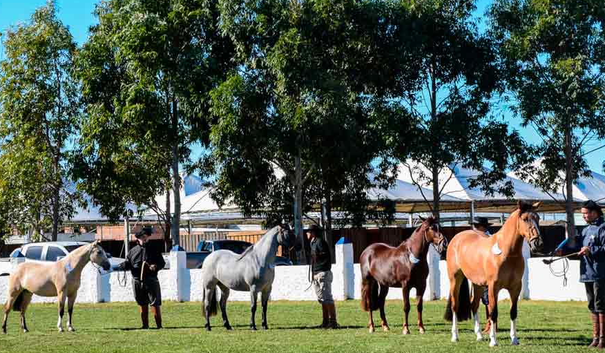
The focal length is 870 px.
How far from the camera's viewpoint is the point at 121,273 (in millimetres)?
26774

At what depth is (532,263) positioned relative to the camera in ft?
69.8

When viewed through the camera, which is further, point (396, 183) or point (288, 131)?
point (396, 183)

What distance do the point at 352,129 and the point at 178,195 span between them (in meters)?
7.23

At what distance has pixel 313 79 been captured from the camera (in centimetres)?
2848

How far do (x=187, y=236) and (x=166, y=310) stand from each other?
23.2 m

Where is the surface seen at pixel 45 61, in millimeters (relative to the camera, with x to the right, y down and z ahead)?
(-10401, -4663, 35045)

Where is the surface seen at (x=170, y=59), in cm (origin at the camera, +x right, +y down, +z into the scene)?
(-453, -402, 2988)

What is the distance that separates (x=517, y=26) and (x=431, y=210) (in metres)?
7.75

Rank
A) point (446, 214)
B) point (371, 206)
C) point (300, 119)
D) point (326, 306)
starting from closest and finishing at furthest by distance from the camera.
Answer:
point (326, 306), point (300, 119), point (371, 206), point (446, 214)

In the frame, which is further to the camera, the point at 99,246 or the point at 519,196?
the point at 519,196

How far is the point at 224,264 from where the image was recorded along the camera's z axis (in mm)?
16734

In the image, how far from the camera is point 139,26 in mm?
29619

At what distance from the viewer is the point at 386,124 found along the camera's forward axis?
29.2 metres

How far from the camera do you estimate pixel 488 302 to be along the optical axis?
39.9 feet

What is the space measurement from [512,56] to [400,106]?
527 centimetres

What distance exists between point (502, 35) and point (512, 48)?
127 centimetres

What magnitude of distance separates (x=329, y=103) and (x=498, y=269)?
16495 millimetres

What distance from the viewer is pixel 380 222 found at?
34.7 m

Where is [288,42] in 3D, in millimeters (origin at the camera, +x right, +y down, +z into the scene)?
(-463, -4376, 28381)

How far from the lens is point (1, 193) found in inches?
1393

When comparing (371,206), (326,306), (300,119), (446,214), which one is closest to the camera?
(326,306)
